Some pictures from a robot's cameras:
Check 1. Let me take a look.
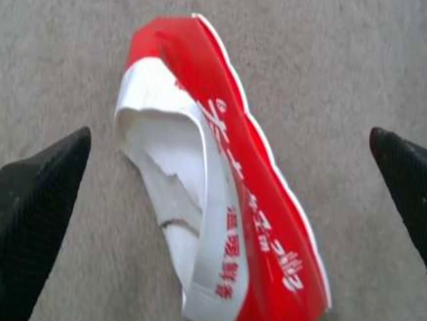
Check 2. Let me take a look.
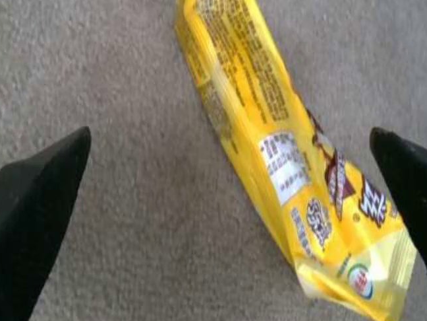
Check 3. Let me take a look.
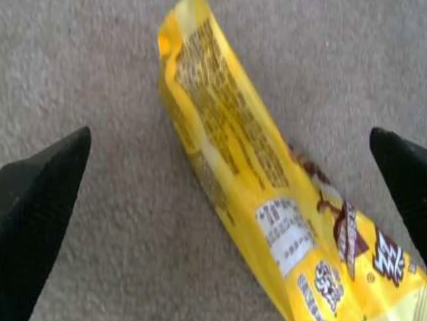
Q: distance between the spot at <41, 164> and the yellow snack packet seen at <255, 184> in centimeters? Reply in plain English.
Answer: About 10.2 centimetres, straight-line.
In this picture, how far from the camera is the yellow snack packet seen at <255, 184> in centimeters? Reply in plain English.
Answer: 16.3 centimetres, roughly.
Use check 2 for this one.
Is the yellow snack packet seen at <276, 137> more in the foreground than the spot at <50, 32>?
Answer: No
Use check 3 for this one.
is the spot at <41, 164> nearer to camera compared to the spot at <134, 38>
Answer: Yes
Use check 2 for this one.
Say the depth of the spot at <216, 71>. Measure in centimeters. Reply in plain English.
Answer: The camera is 16.3 centimetres from the spot at <216, 71>.
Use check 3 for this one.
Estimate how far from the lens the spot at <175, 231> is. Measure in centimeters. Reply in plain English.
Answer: 16.4 centimetres from the camera.
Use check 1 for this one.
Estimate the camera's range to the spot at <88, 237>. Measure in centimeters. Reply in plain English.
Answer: Somewhere near 17.4 centimetres.
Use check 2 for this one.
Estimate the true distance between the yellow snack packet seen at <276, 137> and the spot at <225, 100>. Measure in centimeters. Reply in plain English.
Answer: 3.4 centimetres or so.
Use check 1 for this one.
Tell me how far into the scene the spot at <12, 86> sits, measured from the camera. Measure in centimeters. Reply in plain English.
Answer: Estimated at 17.7 centimetres.
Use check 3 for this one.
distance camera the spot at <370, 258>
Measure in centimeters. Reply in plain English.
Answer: Approximately 18.3 centimetres.
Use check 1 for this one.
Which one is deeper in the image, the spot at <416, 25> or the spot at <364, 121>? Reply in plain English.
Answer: It's the spot at <416, 25>.
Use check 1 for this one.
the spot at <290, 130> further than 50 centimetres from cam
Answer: No
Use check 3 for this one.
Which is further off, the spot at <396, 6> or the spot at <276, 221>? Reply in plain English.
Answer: the spot at <396, 6>
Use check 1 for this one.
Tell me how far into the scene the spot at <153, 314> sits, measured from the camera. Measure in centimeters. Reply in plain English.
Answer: It's 17.7 centimetres away.
